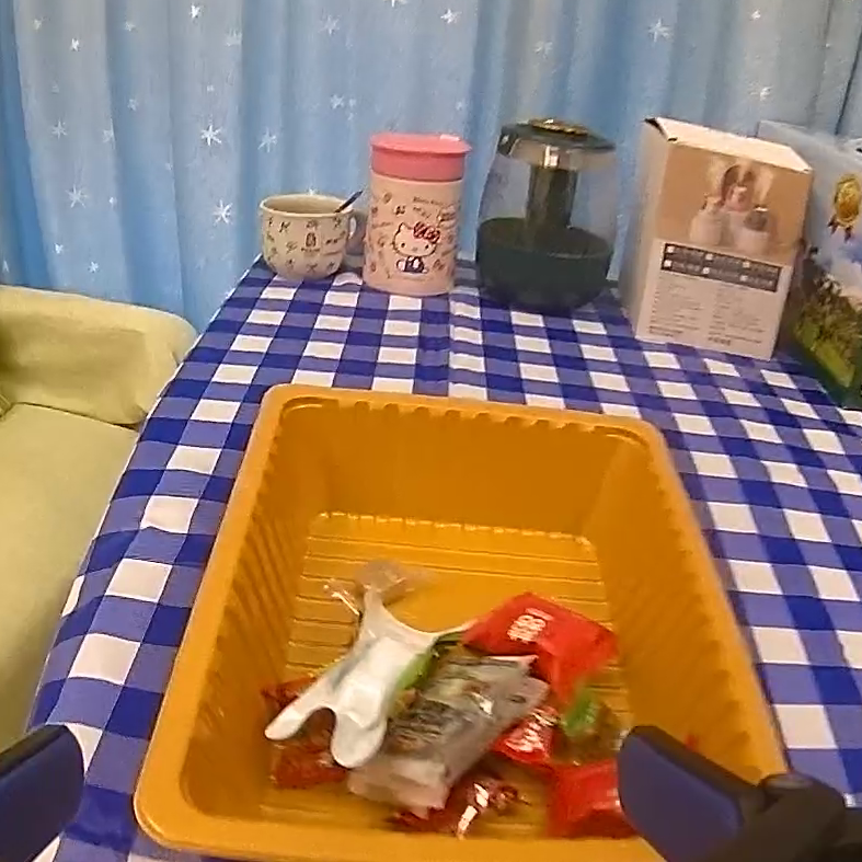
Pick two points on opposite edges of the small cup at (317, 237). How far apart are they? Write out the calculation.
Physical span ≈ 8.3 cm
Edge pixels: (262, 237), (353, 237)
Span in the image = 353 - 262 = 91 px
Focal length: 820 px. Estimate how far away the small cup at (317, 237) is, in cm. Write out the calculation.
Distance from the camera = focal length × physical span / span in the image = 820 × 8.3 / 91 = 74.8 cm
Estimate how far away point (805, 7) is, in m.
0.625
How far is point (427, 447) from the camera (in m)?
0.428
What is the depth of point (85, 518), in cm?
98.1
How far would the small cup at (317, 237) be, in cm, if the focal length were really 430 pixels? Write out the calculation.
Distance from the camera = focal length × physical span / span in the image = 430 × 8.3 / 91 = 39.2 cm
